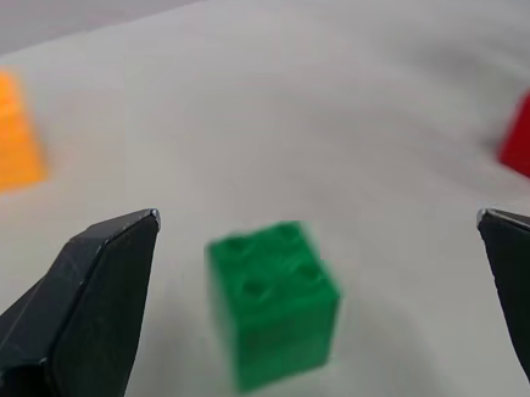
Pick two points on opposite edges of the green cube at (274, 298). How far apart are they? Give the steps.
True span ≈ 4.5 cm
Edges: (256, 231), (296, 373)
Span in pixels = √((296 − 256)² + (373 − 231)²) = 148 px
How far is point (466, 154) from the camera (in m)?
0.24
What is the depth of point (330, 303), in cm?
12.8
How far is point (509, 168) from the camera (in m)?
0.23
